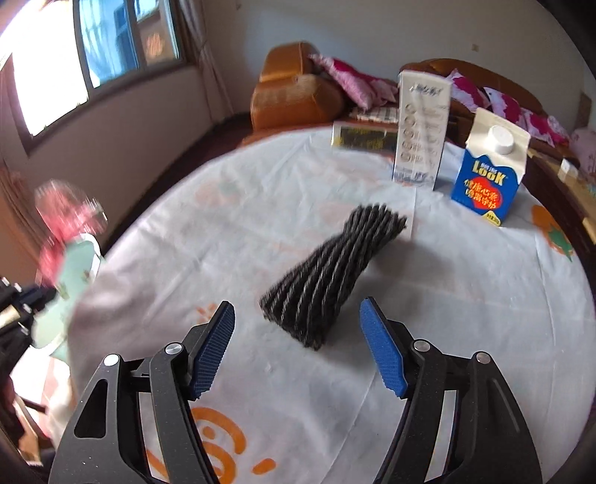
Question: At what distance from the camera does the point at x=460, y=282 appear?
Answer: 14.9 centimetres

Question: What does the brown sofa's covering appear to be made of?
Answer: Leather or a leather-like material.

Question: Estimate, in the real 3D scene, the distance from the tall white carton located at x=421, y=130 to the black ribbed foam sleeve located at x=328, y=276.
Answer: 18.6 centimetres

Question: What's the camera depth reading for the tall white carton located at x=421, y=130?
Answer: 19.2 centimetres

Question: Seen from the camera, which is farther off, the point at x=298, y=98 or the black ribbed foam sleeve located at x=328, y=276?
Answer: the point at x=298, y=98

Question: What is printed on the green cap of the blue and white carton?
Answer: The cap is white, not green.

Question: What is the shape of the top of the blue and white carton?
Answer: The top of the carton is gabled, with sloping sides rising to a ridge.

